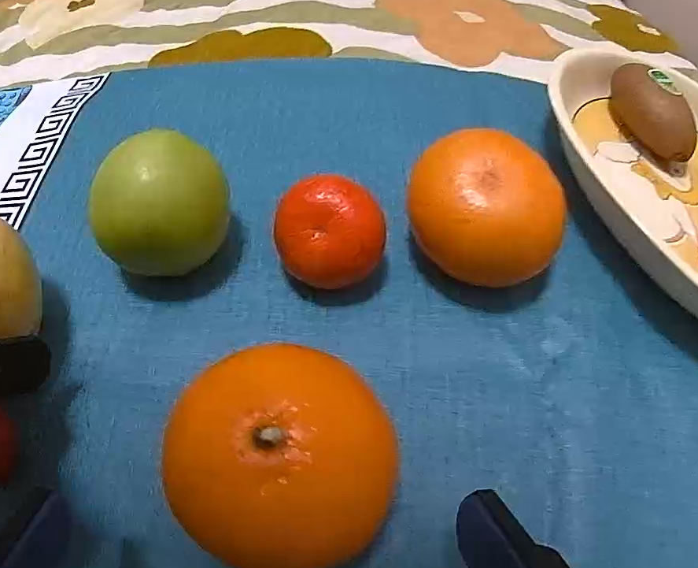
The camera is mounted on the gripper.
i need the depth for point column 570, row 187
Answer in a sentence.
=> The camera sees point column 570, row 187 at a depth of 21.4 centimetres.
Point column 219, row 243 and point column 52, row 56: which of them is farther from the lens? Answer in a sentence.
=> Of point column 219, row 243 and point column 52, row 56, the more remote from the camera is point column 52, row 56.
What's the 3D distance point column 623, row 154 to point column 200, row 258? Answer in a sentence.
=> Between point column 623, row 154 and point column 200, row 258, the distance is 22.2 centimetres.
